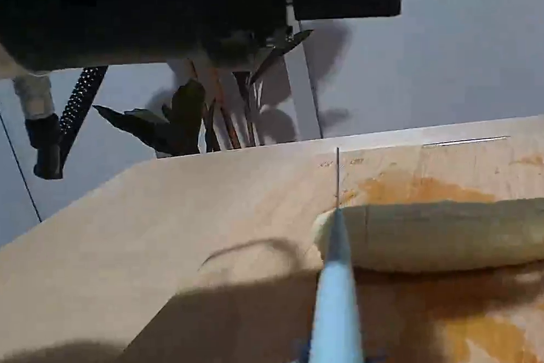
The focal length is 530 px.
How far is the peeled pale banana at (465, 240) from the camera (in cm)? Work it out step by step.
Real span ≈ 2.8 cm
Opposite edges: (464, 202), (467, 269)
Apparent span = √((467 − 464)² + (269 − 202)²) = 67 px
Distance = focal length × real span / apparent span = 530 × 2.8 / 67 = 22.1 cm
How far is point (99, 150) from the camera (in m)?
1.934
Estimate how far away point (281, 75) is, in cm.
150.1
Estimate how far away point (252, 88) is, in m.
1.510
